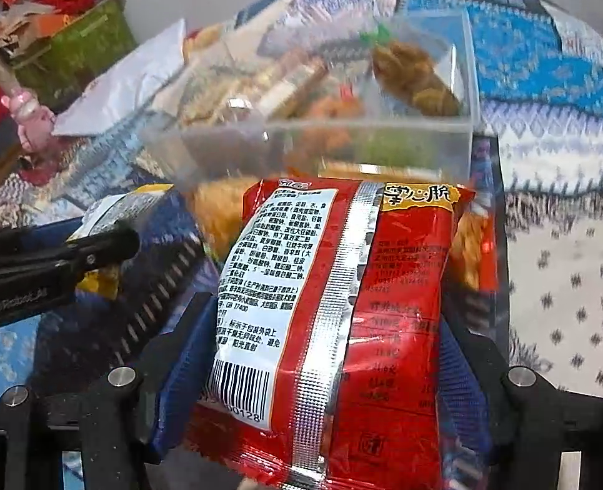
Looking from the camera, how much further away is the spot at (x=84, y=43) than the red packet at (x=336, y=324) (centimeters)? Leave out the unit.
114.5

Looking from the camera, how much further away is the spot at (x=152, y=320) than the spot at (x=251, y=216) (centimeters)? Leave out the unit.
10.1

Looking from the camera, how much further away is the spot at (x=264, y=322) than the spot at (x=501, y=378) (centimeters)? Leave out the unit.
3.1

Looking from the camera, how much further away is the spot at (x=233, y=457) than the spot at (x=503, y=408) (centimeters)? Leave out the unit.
3.2

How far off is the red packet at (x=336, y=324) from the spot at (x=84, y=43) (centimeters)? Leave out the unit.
167.9

